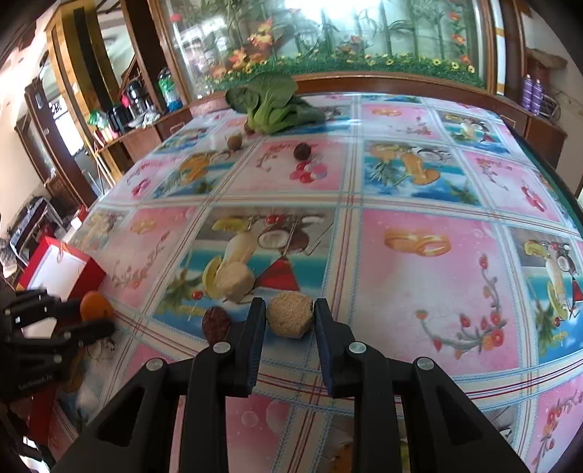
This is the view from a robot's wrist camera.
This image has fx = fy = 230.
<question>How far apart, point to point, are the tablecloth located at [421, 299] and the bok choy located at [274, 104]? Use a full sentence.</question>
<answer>The actual distance between the tablecloth located at [421, 299] and the bok choy located at [274, 104] is close to 31.8 cm.</answer>
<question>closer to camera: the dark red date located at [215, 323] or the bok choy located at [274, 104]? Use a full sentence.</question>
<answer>For the dark red date located at [215, 323] versus the bok choy located at [274, 104], closer to the camera is the dark red date.</answer>
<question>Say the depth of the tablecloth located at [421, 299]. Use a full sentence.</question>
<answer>Measured from the camera, the tablecloth located at [421, 299] is 12.0 cm away.</answer>
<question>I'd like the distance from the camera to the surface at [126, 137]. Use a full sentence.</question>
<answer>The range from the camera to the surface at [126, 137] is 117.5 cm.</answer>
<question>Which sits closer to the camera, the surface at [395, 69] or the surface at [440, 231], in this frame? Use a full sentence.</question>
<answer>In the comparison between the surface at [395, 69] and the surface at [440, 231], the closer to the camera is the surface at [440, 231].</answer>
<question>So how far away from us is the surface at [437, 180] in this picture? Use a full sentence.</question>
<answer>The surface at [437, 180] has a depth from the camera of 19.4 cm.</answer>
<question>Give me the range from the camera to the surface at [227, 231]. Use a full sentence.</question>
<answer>From the lens, the surface at [227, 231] is about 19.5 cm away.</answer>
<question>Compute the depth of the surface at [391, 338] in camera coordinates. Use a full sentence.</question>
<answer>The surface at [391, 338] appears at a camera distance of 10.9 cm.</answer>
